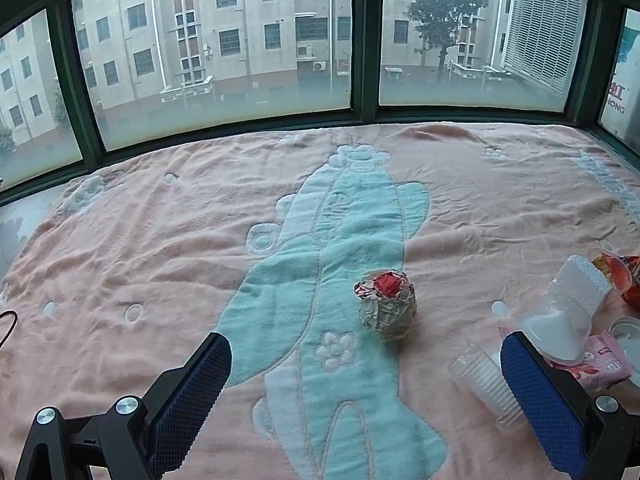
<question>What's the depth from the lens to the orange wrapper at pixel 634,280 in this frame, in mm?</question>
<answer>~298 millimeters</answer>
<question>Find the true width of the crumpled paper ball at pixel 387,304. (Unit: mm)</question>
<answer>~47 millimeters</answer>
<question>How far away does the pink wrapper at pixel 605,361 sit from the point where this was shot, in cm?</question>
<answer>~21.0 centimeters</answer>
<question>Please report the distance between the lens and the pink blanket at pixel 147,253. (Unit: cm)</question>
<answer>~36.0 centimeters</answer>
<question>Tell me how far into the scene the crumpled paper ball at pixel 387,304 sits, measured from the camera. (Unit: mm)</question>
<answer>~269 millimeters</answer>
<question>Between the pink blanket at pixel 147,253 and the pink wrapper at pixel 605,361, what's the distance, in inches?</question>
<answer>~19.9 inches</answer>
